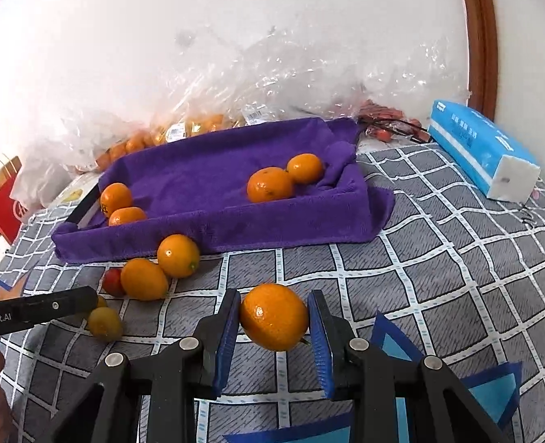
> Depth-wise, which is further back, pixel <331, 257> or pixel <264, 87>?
Pixel <264, 87>
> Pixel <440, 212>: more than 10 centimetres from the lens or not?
Yes
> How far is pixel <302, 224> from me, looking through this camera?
18 centimetres
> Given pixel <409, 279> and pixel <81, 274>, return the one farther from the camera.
Pixel <81, 274>
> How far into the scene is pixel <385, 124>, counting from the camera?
33 centimetres
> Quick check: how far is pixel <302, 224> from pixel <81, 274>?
23 centimetres
